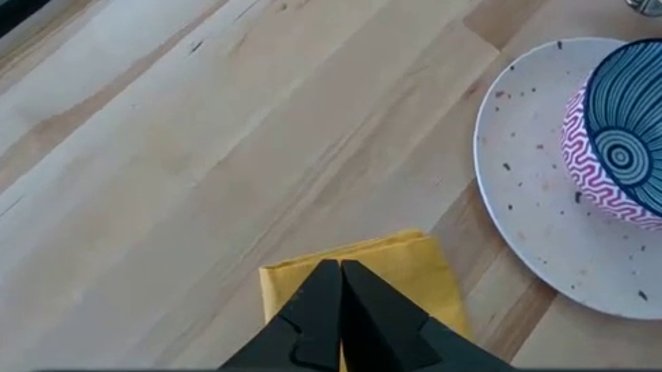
In a straight line, is the napkin at pixel (402, 255) more than 10 inches from where the gripper's fingertips are?
[1] No
[2] Yes
Answer:
[1]
Which way, left or right, should the blue-patterned bowl at pixel (651, 113) be dragged across the image to reach the napkin at pixel (402, 255)?
[1] right
[2] left
Answer:
[2]
To get to the napkin at pixel (402, 255), what vertical direction in the photo does the blue-patterned bowl at pixel (651, 113) need to move in?
[1] down
[2] up
Answer:
[1]
do the fingertips overshoot the blue-patterned bowl at pixel (651, 113) when the gripper goes 4 inches forward?
[1] No
[2] Yes
Answer:
[1]
